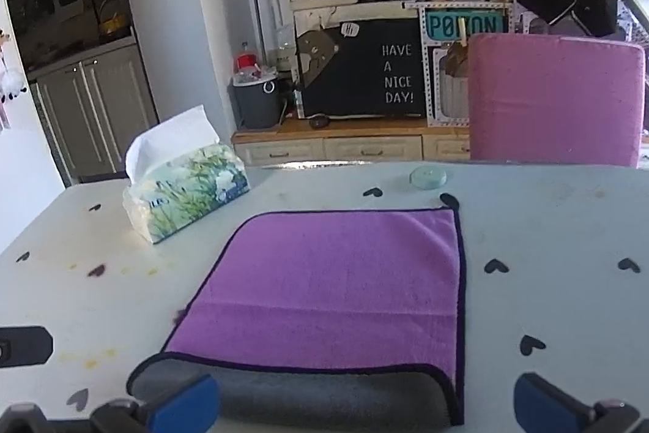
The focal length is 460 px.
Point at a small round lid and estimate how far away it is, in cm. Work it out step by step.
Location: (428, 177)
Opposite edges: (408, 177), (447, 177)
Apparent size = 447 - 408 = 39 px
Actual size: about 5.5 cm
Distance = focal length * actual size / apparent size = 460 * 5.5 / 39 = 64.9 cm
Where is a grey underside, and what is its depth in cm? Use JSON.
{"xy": [336, 400], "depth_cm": 35.9}
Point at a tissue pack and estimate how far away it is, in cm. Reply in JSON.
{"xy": [186, 195], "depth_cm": 59.7}
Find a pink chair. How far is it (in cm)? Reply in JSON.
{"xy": [553, 103], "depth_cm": 165.9}
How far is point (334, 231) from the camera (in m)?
0.565
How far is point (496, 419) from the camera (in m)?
0.341
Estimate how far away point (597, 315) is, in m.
0.414
